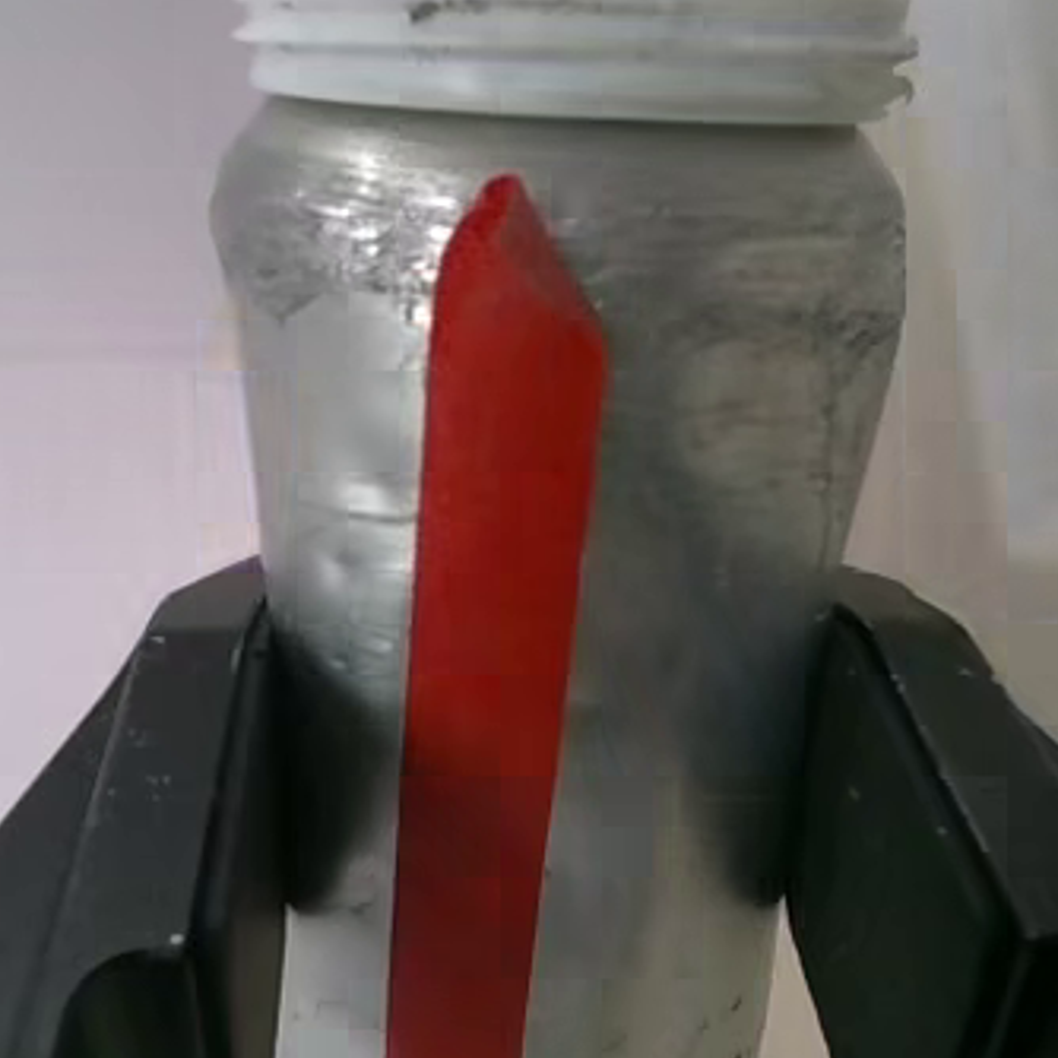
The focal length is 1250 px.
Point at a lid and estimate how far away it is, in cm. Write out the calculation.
Pixel: (422, 33)
Edges: (241, 26), (915, 52)
Apparent span = sqrt((915 - 241)^2 + (52 - 26)^2) = 675 px
Physical span ≈ 3.8 cm
Depth = focal length * physical span / apparent span = 1250 * 3.8 / 675 = 7.0 cm
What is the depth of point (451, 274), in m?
0.066
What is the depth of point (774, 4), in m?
0.064
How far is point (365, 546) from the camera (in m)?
0.072
